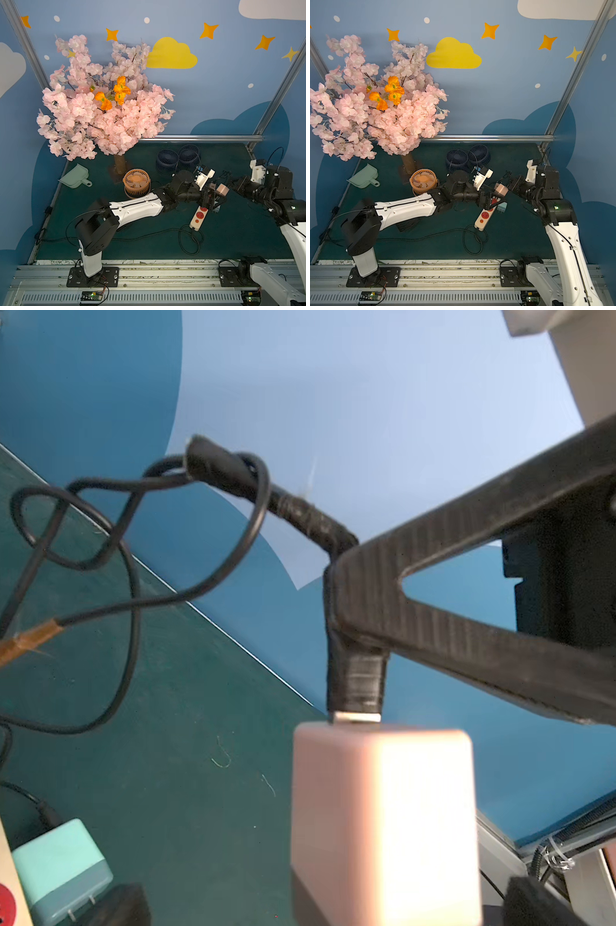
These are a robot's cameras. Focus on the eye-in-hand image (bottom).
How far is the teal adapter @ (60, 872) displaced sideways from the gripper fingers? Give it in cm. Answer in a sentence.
The TCP must translate sideways to align with the teal adapter @ (60, 872), by 15.5 cm to the left.
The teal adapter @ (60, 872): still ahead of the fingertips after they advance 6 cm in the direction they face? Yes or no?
yes
